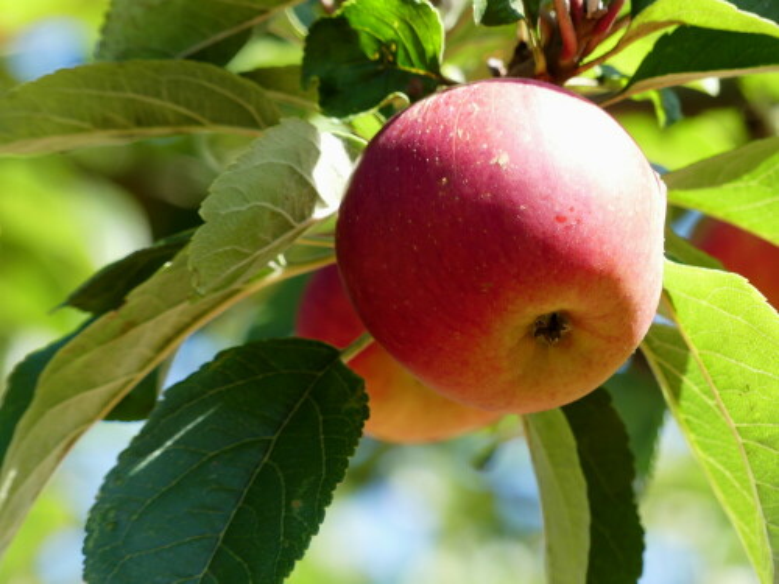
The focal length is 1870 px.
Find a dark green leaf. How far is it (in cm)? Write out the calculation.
Location: (125, 276)
Edge pixels: (66, 306), (192, 232)
Span in the image = sqrt((192 - 66)^2 + (306 - 232)^2) = 146 px
Actual span ≈ 3.7 cm
Distance from the camera = focal length * actual span / span in the image = 1870 * 3.7 / 146 = 47.4 cm
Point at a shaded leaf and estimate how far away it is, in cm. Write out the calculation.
Location: (267, 201)
Edge pixels: (195, 279), (331, 134)
Span in the image = sqrt((331 - 195)^2 + (279 - 134)^2) = 199 px
Actual span ≈ 4.3 cm
Distance from the camera = focal length * actual span / span in the image = 1870 * 4.3 / 199 = 40.4 cm
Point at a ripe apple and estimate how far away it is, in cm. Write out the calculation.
Location: (505, 245)
Edge pixels: (408, 108), (602, 382)
Span in the image = sqrt((602 - 408)^2 + (382 - 108)^2) = 336 px
Actual span ≈ 7.0 cm
Distance from the camera = focal length * actual span / span in the image = 1870 * 7.0 / 336 = 39.0 cm
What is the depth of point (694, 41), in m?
0.44
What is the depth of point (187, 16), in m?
0.49
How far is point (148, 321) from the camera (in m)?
0.47
